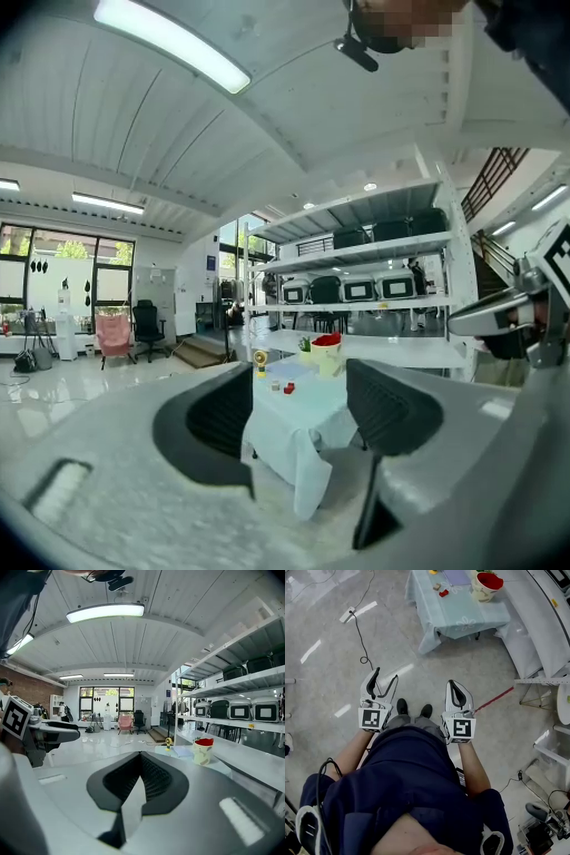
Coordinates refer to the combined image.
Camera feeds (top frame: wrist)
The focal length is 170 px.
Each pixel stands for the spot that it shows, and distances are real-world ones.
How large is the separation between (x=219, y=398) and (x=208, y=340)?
3.956m

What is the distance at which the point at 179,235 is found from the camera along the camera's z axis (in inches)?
162.66

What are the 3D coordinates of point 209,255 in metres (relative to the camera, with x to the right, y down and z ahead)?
(-2.267, -0.874, 4.835)

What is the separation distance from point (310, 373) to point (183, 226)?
14.449 ft

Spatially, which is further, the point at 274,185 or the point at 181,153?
the point at 274,185

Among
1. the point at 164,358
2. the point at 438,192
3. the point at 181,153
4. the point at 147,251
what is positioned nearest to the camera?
the point at 438,192

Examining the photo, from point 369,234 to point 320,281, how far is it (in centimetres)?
61.1

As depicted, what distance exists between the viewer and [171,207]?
2.873 metres

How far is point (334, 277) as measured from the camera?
1.487m

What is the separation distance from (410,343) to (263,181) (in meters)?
2.882

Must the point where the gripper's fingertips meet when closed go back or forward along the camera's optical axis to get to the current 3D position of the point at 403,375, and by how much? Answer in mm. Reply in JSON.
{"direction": "back", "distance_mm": 57}

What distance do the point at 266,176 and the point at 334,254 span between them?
188.6 cm

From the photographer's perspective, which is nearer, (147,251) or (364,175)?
(364,175)

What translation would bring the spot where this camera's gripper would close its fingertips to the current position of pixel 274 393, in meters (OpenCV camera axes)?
(-0.079, 0.475, 0.626)

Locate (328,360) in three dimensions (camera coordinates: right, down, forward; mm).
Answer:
(232, 411, 845)

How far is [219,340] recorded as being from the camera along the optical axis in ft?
11.350

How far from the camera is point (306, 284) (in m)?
1.633

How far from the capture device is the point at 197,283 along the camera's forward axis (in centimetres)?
436.0

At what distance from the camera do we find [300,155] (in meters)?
1.868

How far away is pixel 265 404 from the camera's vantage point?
0.646m

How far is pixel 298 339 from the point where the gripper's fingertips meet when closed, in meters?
1.744

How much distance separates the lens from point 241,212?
288.1cm

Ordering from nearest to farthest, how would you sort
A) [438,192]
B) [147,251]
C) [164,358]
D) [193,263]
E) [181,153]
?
[438,192] → [181,153] → [164,358] → [147,251] → [193,263]

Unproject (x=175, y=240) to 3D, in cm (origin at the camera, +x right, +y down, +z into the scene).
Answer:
(-293.5, -117.3, 402.1)

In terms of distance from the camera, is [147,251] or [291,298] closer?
[291,298]

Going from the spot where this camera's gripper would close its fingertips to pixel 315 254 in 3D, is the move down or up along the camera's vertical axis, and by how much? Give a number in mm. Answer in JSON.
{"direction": "up", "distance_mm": 304}

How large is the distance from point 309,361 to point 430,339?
3.978 ft
